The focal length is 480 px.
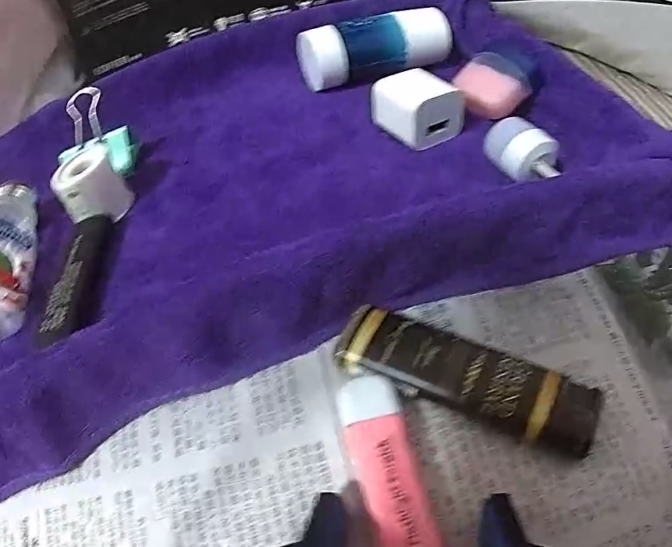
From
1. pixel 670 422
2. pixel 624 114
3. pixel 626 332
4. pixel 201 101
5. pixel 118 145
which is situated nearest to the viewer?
pixel 670 422

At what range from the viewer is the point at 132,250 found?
0.19 meters

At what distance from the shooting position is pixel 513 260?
0.474 feet

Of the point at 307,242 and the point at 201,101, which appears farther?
the point at 201,101

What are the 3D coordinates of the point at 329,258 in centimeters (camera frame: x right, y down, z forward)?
(-0.2, -0.4, 12.5)

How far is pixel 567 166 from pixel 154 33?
30.6 cm

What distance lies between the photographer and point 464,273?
14.4 cm

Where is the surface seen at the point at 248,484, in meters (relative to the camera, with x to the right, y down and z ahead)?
(-0.026, 0.057, 0.124)

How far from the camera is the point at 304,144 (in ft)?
0.70

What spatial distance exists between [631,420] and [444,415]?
0.190 ft

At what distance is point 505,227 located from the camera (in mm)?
133

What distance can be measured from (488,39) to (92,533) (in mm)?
281

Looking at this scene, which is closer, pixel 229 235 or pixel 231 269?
pixel 231 269

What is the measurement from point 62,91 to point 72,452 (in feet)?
1.01

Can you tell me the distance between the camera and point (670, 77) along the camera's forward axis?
23.0 cm

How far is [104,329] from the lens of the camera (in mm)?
121

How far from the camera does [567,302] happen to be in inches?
5.75

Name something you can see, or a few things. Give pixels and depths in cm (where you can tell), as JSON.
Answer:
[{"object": "purple towel", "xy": [280, 219], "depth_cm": 18.3}, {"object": "black tube", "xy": [69, 289], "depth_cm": 16.5}, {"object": "green binder clip", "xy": [116, 144]}, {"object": "white charger", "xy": [421, 109], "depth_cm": 18.5}, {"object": "white-and-blue cylinder", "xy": [374, 43], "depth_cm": 22.7}, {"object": "pink case", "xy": [491, 82], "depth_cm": 20.1}]
